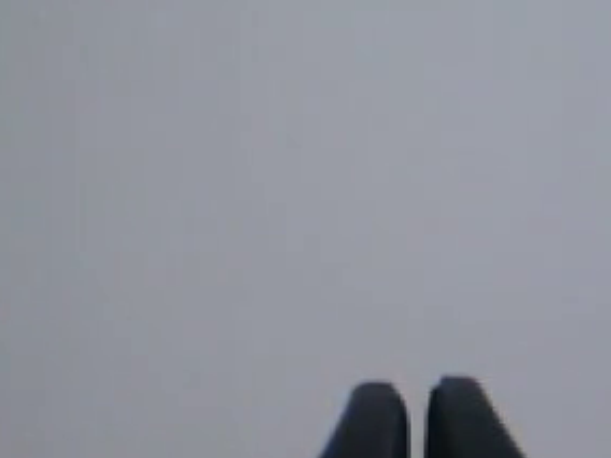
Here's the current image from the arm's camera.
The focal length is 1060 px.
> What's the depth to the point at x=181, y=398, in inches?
About 27.5 inches
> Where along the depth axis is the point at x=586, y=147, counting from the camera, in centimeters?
About 66.4 centimeters
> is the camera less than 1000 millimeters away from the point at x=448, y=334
Yes
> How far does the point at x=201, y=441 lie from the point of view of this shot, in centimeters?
About 69.7 centimeters
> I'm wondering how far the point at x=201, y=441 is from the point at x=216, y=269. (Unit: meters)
About 0.110 meters
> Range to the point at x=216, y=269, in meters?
About 0.695 meters
